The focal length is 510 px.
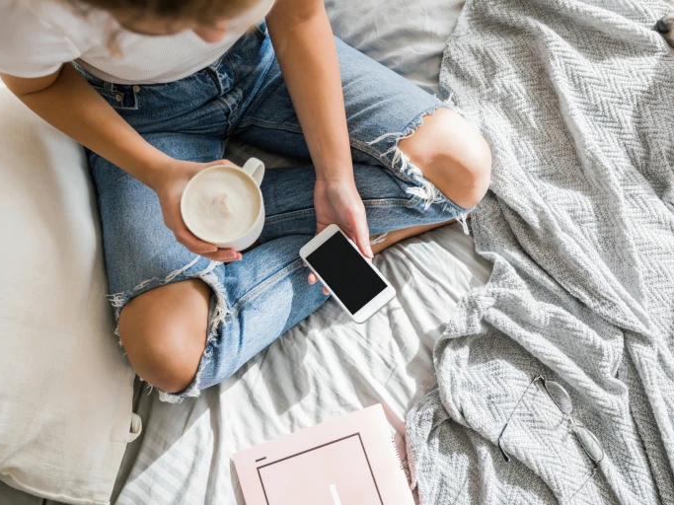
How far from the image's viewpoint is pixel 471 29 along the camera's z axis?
3.31 feet

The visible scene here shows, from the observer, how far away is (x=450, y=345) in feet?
2.77

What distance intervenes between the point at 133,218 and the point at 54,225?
106 millimetres

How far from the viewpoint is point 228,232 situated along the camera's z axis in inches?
23.6

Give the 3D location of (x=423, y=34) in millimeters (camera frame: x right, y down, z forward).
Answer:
(171, -431, 1014)

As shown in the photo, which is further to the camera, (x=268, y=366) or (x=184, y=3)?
(x=268, y=366)

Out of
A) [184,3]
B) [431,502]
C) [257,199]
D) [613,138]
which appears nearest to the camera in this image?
[184,3]

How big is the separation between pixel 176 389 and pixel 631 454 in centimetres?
70

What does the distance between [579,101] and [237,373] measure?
0.79 m

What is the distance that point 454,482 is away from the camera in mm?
796

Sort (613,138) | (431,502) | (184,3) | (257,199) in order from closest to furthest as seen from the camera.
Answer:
(184,3) < (257,199) < (431,502) < (613,138)

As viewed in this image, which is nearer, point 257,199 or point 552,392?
point 257,199

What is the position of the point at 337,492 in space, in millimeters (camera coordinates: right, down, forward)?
(1, 368, 783)

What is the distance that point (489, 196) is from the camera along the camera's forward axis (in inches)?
37.2

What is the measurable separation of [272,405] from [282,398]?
2 cm

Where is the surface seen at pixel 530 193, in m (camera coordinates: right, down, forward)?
(0.34, -0.10, 0.91)

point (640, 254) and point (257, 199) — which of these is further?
point (640, 254)

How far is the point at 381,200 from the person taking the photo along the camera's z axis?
82 cm

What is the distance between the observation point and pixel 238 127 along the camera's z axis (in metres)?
0.89

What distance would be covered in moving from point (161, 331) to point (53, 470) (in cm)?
24

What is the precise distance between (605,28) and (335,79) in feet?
1.83

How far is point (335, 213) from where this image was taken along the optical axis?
2.58 feet

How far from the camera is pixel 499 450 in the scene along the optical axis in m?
0.80
